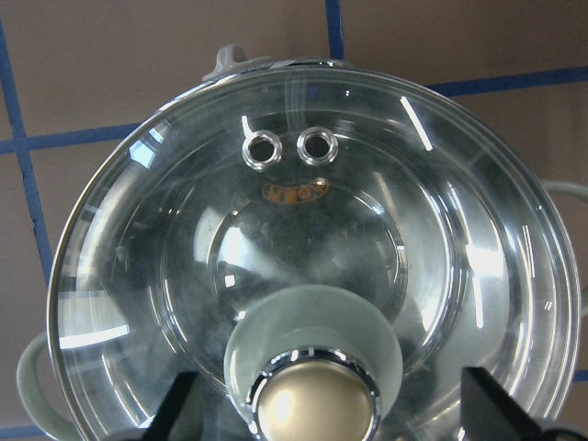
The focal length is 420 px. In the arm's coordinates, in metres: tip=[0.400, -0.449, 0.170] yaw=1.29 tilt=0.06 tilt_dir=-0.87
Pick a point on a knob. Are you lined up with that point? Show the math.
Knob: at (313, 404)
Spot straight below the gripper: (328, 377)
Error right in the picture ≈ -0.006 m
Error up in the picture ≈ 0.002 m
Picture right, in the arm's axes = (cos(yaw), sin(yaw)) = (cos(1.29), sin(1.29)) = (0.277, 0.961)
Picture up, in the arm's axes = (-sin(yaw), cos(yaw)) = (-0.961, 0.277)
Move = error right × picture right + error up × picture up = -0.006 × (0.277, 0.961) + 0.002 × (-0.961, 0.277) = (-0.004, -0.005) m
Goal = tip + move = (0.400, -0.449) + (-0.004, -0.005) = (0.396, -0.454) m
Distance to move = √((-0.004)² + (-0.005)²) = 0.006 m
Lined up (within 0.02 m)? 0.006 < 0.02, so yes
